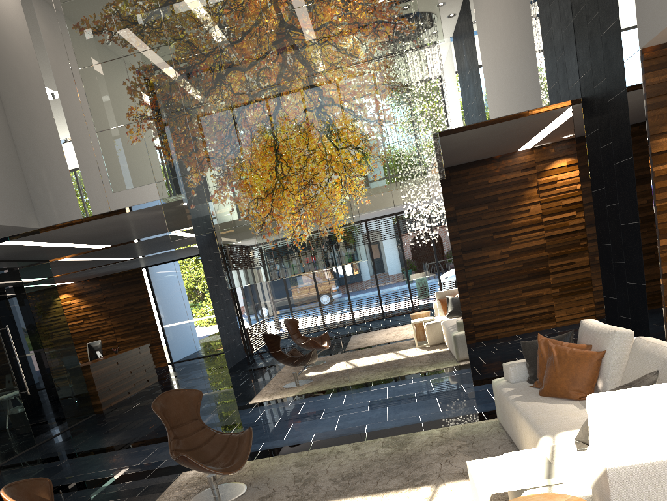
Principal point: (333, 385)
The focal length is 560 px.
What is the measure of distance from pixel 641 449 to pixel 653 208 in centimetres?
331

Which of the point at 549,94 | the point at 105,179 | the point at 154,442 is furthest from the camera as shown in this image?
the point at 154,442

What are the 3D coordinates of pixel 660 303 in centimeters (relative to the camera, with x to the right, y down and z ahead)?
(284, -71, 487)

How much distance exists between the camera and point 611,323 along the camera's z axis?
6.07m

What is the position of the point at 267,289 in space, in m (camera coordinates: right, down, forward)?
(-0.76, -1.10, 6.49)

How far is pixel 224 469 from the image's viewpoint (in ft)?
14.3

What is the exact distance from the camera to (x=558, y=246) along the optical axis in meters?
8.85

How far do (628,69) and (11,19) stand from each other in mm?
6271

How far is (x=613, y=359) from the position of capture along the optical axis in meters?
3.73

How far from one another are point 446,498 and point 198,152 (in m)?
3.93

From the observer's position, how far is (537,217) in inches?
346

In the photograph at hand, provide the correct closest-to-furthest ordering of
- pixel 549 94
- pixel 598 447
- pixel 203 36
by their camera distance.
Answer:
pixel 598 447 < pixel 203 36 < pixel 549 94

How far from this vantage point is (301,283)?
21.1 ft

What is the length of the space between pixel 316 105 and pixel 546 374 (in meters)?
3.20

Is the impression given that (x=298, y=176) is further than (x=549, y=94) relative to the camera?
No

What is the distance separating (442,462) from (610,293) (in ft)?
9.97

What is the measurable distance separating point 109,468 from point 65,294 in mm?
11310

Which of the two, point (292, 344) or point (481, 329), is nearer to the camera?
point (292, 344)

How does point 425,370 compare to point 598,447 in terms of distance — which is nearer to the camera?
point 598,447

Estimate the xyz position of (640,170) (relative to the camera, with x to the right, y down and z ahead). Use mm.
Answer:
(2617, -1830, 4786)

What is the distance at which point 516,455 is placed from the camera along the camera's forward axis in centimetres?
303

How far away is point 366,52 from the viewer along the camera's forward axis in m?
5.02

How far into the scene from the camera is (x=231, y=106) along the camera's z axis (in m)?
5.22
